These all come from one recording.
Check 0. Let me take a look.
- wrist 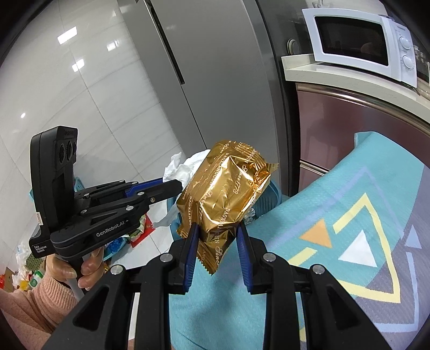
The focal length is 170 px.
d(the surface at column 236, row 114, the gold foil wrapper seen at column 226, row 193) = 0.58 meters
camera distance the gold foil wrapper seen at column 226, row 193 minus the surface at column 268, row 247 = -0.03 meters
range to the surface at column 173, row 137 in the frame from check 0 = 1.27 meters
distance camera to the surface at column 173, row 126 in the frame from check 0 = 1.19 meters
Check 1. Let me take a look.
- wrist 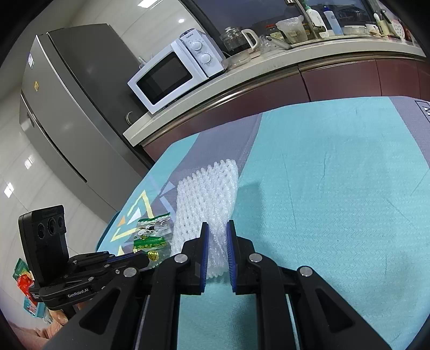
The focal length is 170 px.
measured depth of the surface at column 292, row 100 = 0.44 meters
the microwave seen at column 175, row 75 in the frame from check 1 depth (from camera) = 0.62 meters
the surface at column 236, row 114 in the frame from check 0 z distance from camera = 0.61 meters
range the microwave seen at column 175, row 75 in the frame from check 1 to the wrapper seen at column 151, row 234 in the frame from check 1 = 0.72 meters
